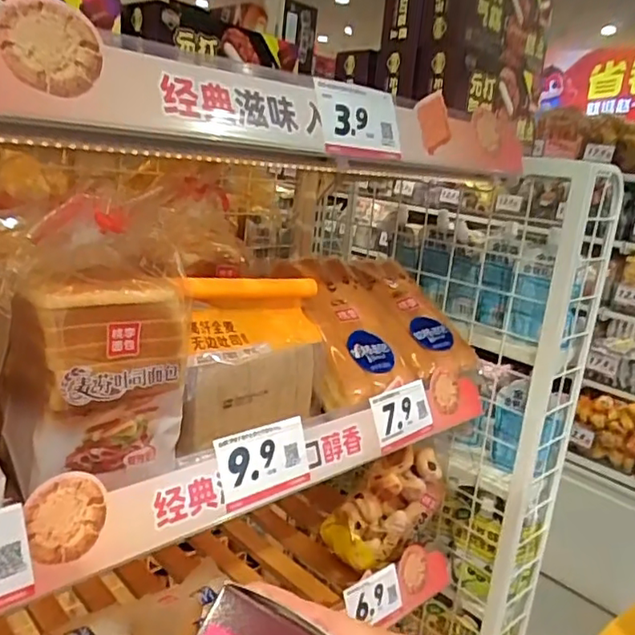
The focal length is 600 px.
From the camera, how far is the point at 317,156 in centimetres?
46.7

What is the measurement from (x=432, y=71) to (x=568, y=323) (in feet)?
1.203

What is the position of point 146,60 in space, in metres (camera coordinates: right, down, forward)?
(-0.104, -0.156, 0.363)

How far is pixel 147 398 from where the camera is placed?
0.465 meters

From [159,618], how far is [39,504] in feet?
1.007

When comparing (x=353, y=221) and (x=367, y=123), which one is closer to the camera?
(x=367, y=123)

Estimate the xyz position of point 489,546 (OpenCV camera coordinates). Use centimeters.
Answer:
(24.2, 32.3, 84.2)

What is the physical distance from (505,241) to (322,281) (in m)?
0.261

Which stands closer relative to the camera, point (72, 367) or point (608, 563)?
point (72, 367)

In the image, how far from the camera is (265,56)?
2.170 feet

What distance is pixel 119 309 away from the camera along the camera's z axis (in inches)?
17.12

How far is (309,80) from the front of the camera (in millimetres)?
438

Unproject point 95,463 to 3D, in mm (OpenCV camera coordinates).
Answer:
(-170, 112, 458)

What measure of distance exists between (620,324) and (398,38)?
1.578 meters

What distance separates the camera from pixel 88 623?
0.637 m

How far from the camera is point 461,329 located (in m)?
0.810

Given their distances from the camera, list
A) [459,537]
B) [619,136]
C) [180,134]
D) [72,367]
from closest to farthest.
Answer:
[180,134], [72,367], [459,537], [619,136]

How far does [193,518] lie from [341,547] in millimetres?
373

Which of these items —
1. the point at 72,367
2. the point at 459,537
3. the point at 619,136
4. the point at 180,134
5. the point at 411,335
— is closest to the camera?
the point at 180,134

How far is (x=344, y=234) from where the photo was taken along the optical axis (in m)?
0.942

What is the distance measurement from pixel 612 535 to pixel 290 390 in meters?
1.658

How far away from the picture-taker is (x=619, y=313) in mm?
1836
